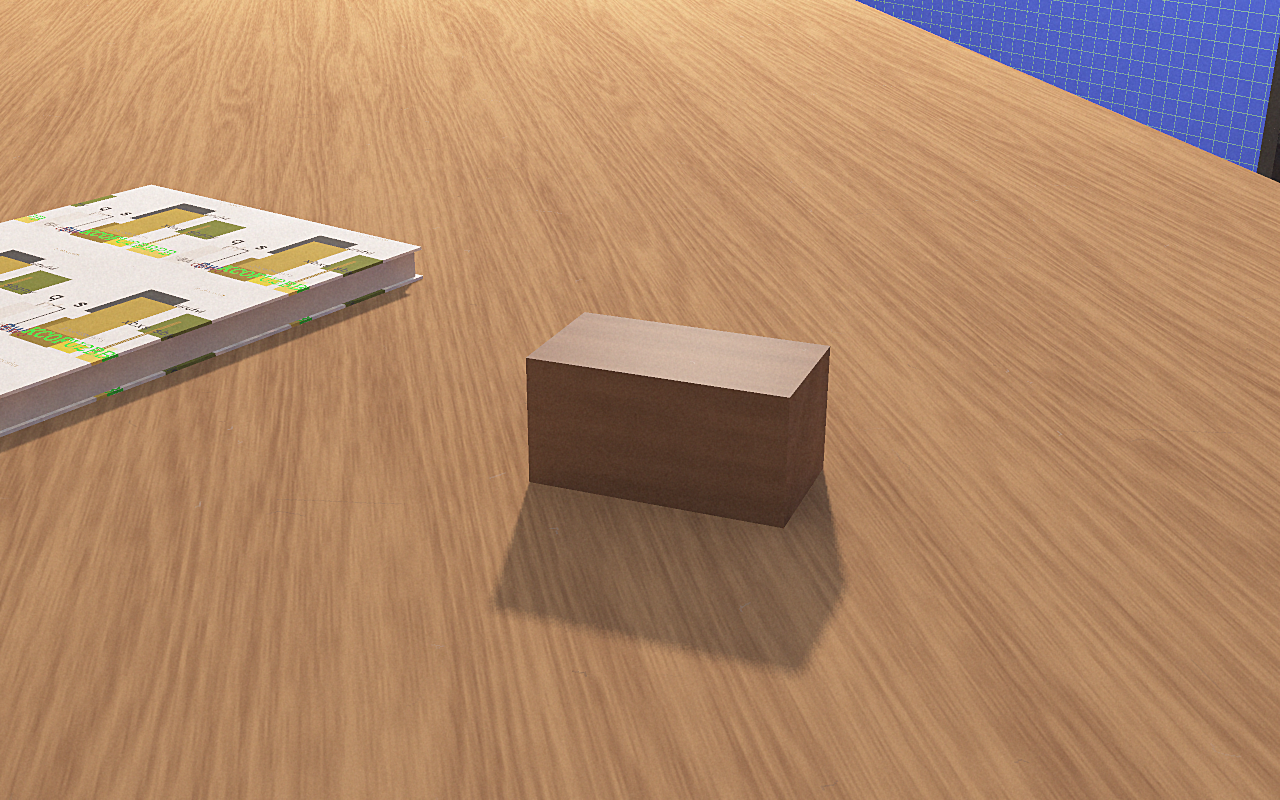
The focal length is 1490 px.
**Question:** Is it more than 20 cm from the camera to the block located at (678, 416)? Format: JSON
**Answer:** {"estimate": true}

**Question:** Is it more than 80 cm from the camera to the spot at (270, 309)? Format: JSON
**Answer:** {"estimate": false}

**Question:** Is it more than 18 cm from the camera to the spot at (761, 378)? Format: JSON
**Answer:** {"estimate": true}

**Question:** Is it more than 64 cm from the camera to the spot at (1220, 573)? Format: JSON
**Answer:** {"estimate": false}

**Question:** Is it more than 19 cm from the camera to the spot at (518, 383)? Format: JSON
**Answer:** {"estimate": true}

